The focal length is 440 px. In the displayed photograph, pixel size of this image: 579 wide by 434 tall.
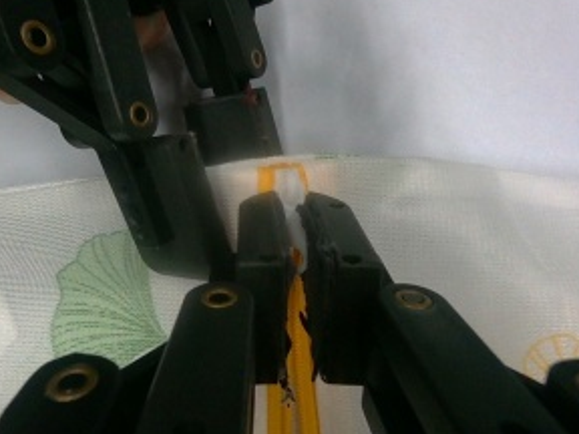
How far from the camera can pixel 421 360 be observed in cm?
5.9

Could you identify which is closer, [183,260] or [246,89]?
[183,260]

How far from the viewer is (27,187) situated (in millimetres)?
128

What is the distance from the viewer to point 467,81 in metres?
0.17

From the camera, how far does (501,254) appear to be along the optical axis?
0.494ft

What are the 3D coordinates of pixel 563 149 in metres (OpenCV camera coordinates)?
(0.101, -0.025, 0.170)

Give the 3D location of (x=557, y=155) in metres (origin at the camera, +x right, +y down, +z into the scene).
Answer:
(0.098, -0.023, 0.169)

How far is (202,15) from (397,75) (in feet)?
0.26

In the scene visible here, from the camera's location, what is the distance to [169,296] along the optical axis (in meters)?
0.13

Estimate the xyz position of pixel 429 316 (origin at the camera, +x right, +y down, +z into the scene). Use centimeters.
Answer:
(2.1, 1.5, 6.9)

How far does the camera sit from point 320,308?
3.11 inches

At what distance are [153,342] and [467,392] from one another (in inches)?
3.70

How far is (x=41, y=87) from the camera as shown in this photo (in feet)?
0.27

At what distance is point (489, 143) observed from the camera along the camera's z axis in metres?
0.17

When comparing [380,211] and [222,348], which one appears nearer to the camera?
[222,348]

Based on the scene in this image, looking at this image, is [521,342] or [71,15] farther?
[521,342]

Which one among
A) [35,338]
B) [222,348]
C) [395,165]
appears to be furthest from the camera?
[395,165]

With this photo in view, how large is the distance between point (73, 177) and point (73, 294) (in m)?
0.04

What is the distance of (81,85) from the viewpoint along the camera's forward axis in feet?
0.28

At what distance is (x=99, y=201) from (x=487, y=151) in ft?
0.44

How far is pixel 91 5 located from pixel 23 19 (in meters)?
0.01

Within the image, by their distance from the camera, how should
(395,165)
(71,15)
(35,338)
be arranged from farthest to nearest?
(395,165)
(35,338)
(71,15)

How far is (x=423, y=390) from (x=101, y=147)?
0.250ft
